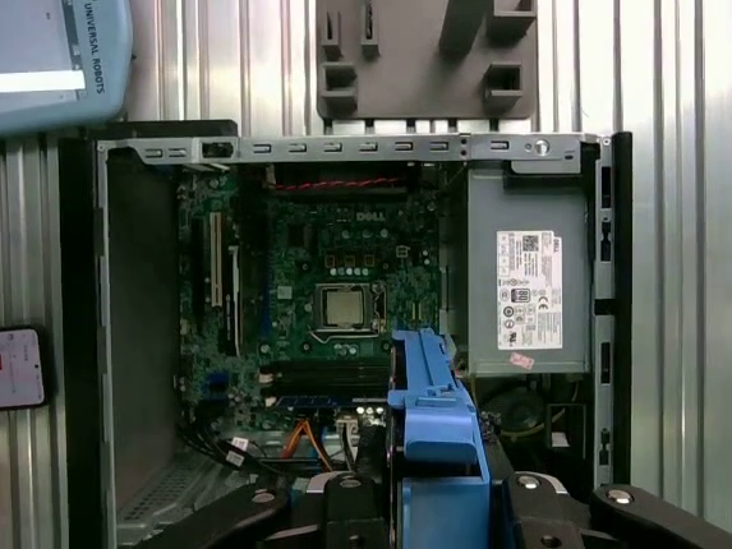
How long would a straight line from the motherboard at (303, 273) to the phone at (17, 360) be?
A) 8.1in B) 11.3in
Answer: B)
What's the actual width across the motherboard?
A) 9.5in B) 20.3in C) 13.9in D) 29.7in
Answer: A)
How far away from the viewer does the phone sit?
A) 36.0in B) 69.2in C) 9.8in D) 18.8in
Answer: D)
